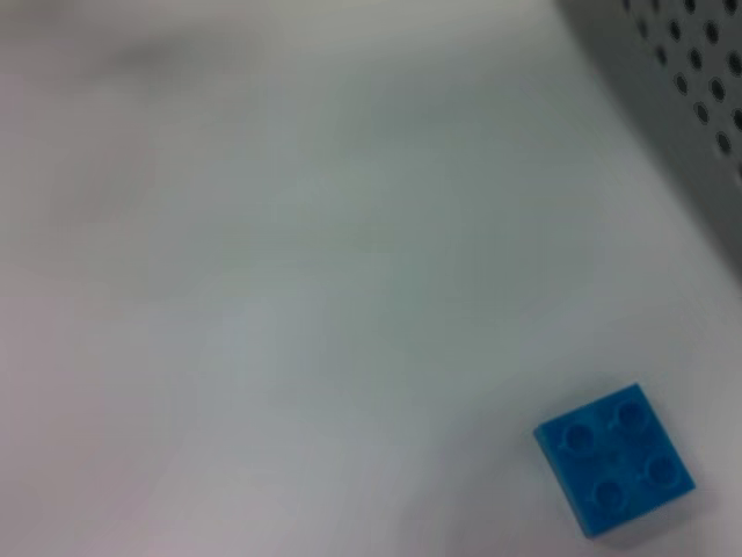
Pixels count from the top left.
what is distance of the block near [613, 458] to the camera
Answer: 0.193 metres
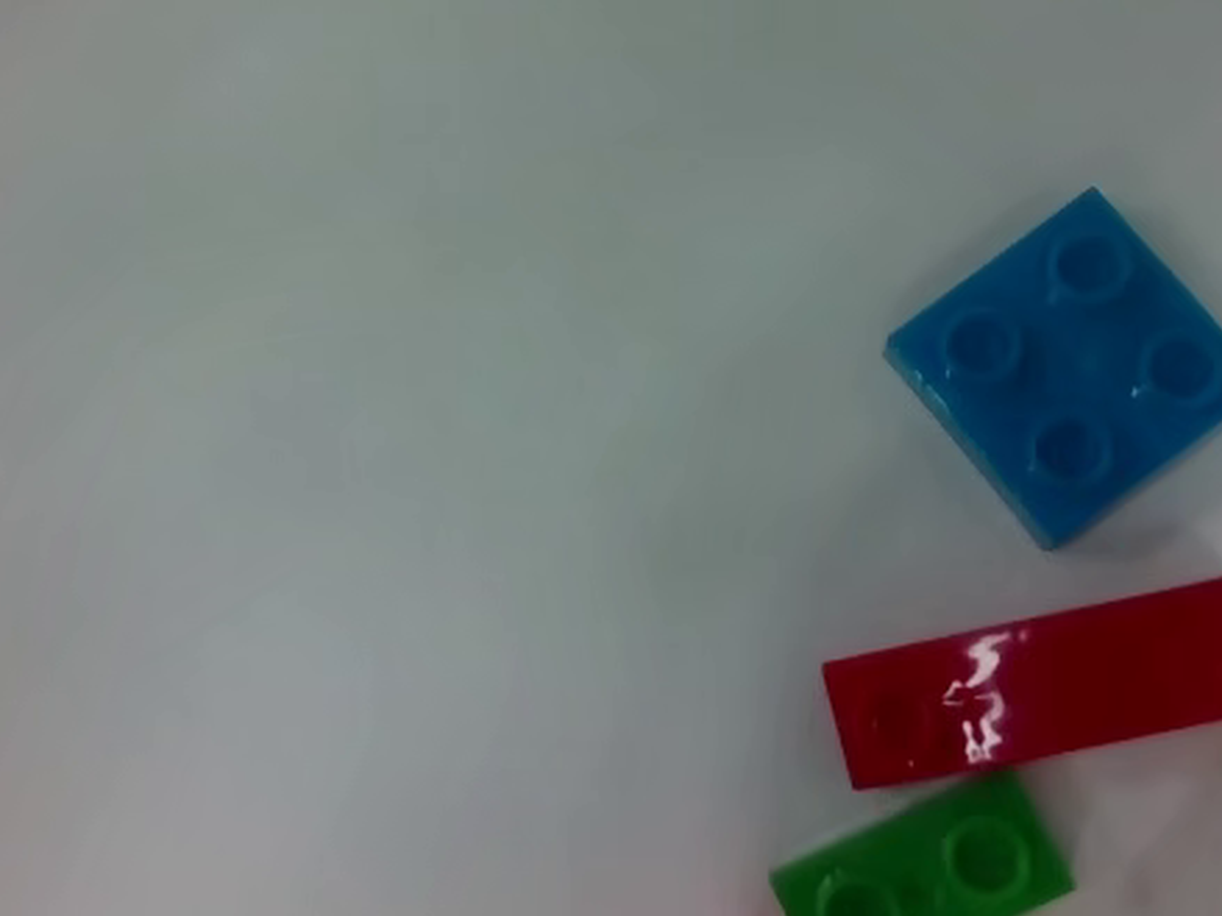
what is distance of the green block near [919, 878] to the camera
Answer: 0.196 metres
